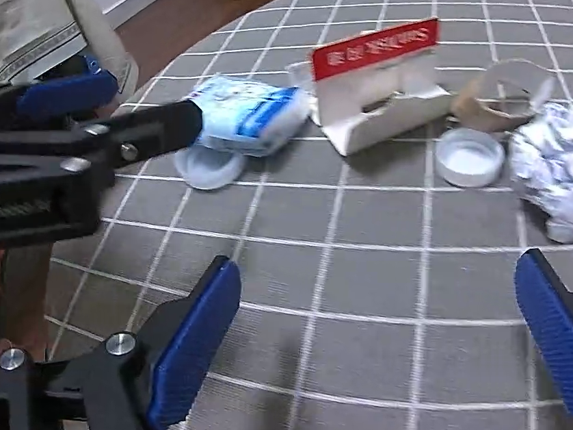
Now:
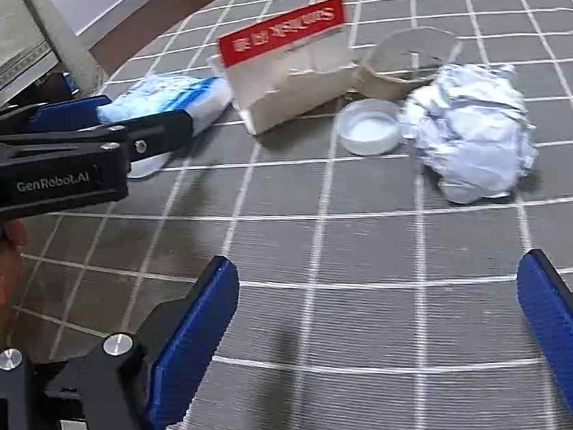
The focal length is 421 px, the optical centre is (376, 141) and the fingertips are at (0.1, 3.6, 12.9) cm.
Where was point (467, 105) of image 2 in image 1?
out of view
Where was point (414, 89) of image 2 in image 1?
[520, 125]
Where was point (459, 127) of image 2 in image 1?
out of view
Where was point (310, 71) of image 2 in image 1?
[408, 94]
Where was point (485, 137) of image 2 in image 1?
out of view
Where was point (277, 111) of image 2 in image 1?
[372, 133]
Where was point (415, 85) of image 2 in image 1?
[520, 121]
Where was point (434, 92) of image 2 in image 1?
[546, 132]
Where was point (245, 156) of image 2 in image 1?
[333, 177]
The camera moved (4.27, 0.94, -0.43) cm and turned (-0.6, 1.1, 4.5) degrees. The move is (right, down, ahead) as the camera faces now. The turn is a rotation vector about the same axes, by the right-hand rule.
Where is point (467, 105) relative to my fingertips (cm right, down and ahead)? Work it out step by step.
Match in image 1: out of view, so can't triangulate
Depth by eye ≈ 16.1 cm
Right of the camera = (x - centre x) · depth / focal length = (467 - 376) · 16.1 / 421 = 3.5 cm
Down from the camera = (y - centre y) · depth / focal length = (105 - 141) · 16.1 / 421 = -1.4 cm
From the fingertips = (right, down, depth) - fingertips = (3.5, -1.4, 16.1) - (0.1, 3.6, 12.9) = (3.4, -5.0, 3.2) cm
Between the fingers? no
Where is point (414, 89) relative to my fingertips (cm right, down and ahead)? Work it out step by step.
Match in image 1: (520, 125)
Lens distortion: small
Without the rotation = (520, 125) rotated by (0.6, -1.1, -4.5) degrees = (509, 110)
Shift in x = 509 - 414 = 95 px
Pixels from centre = 509 - 376 = 133 px
Depth = (focal length · move right - pixels from centre · move ahead) / shift = (421 · 4.27 - 133 · (-0.43)) / 95 = (1797.67 - (-57.19)) / 95 = 1854.86 / 95 = 19.5 cm
Right of the camera = (x - centre x) · depth / focal length = (414 - 376) · 19.5 / 421 = 1.8 cm
Down from the camera = (y - centre y) · depth / focal length = (89 - 141) · 19.5 / 421 = -2.4 cm
From the fingertips = (right, down, depth) - fingertips = (1.8, -2.4, 19.5) - (0.1, 3.6, 12.9) = (1.7, -6.0, 6.6) cm
Between the fingers? no
